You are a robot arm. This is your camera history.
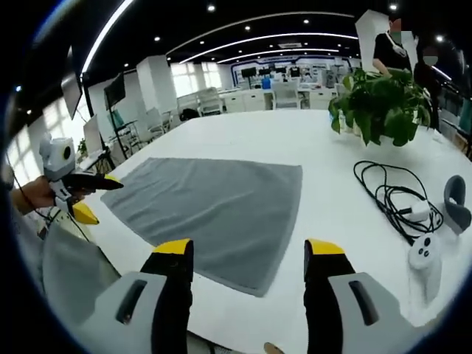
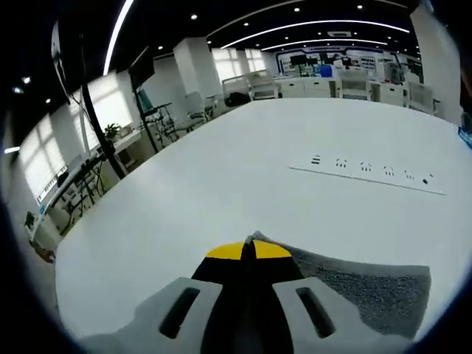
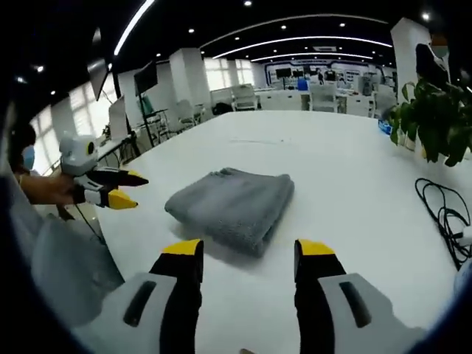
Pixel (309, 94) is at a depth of 93.6 inches.
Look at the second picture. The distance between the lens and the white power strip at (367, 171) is 6.9 inches.
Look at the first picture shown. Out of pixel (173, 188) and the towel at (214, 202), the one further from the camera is pixel (173, 188).
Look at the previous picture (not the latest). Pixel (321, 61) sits 151.3 inches from the camera.
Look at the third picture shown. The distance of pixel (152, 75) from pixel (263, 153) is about 74.3 inches.
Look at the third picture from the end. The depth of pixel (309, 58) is 192.6 inches.
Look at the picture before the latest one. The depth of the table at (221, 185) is 9.4 inches.
